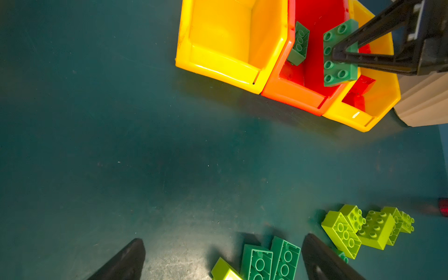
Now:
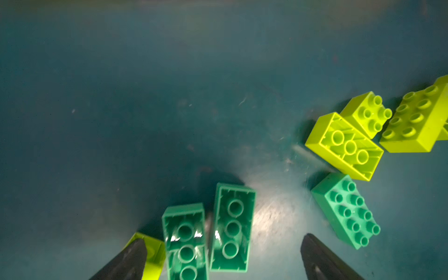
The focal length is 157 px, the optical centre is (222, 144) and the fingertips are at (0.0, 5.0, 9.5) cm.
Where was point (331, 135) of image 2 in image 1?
[337, 225]
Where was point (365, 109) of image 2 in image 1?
[354, 215]
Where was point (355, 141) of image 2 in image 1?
[348, 232]
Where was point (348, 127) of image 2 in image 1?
[346, 222]
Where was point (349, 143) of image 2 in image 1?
[345, 232]
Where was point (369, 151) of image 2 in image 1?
[354, 240]
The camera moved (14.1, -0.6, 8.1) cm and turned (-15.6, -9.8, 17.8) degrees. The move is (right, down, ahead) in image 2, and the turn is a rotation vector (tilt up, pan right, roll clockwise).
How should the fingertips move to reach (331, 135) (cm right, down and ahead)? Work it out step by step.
Same point in image 1: (337, 225)
Lens distortion: small
Without the rotation = (337, 225) rotated by (15.6, 9.8, -17.8) degrees = (389, 141)
Shift in x = 389 - 331 = 58 px
Pixels from centre = 389 - 222 = 167 px
Depth = (focal length * move right - pixels from centre * move ahead) / shift = (157 * 14.1 - 167 * 8.1) / 58 = (2213.7 - 1352.7) / 58 = 861 / 58 = 14.8 cm
Right of the camera = (x - centre x) * depth / focal length = (331 - 222) * 14.8 / 157 = 10.3 cm
Down from the camera = (y - centre y) * depth / focal length = (135 - 144) * 14.8 / 157 = -0.8 cm
From the fingertips = (right, down, depth) - fingertips = (10.3, -0.8, 14.8) - (0.0, 5.0, 9.5) = (10.3, -5.8, 5.3) cm
Between the fingers? no
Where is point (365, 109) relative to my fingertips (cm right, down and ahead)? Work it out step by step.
Same point in image 1: (354, 215)
Lens distortion: small
Without the rotation = (354, 215) rotated by (15.6, 9.8, -17.8) degrees = (410, 125)
Shift in x = 410 - 365 = 45 px
Pixels from centre = 410 - 222 = 188 px
Depth = (focal length * move right - pixels from centre * move ahead) / shift = (157 * 14.1 - 188 * 8.1) / 45 = (2213.7 - 1522.8) / 45 = 690.9 / 45 = 15.4 cm
Right of the camera = (x - centre x) * depth / focal length = (365 - 222) * 15.4 / 157 = 14.0 cm
Down from the camera = (y - centre y) * depth / focal length = (109 - 144) * 15.4 / 157 = -3.4 cm
From the fingertips = (right, down, depth) - fingertips = (14.0, -3.4, 15.4) - (0.0, 5.0, 9.5) = (14.0, -8.4, 5.9) cm
Between the fingers? no
